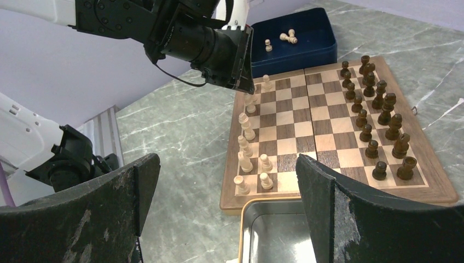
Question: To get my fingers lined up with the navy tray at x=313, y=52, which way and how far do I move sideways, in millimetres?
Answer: 155 to the right

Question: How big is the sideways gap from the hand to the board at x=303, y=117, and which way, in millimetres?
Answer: 120 to the right

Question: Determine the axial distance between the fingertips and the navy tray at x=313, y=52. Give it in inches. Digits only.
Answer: 13.1

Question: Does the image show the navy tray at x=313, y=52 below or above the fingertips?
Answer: above

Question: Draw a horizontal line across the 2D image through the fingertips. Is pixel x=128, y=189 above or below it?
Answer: below

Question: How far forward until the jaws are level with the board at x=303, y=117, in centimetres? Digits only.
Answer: 19.4

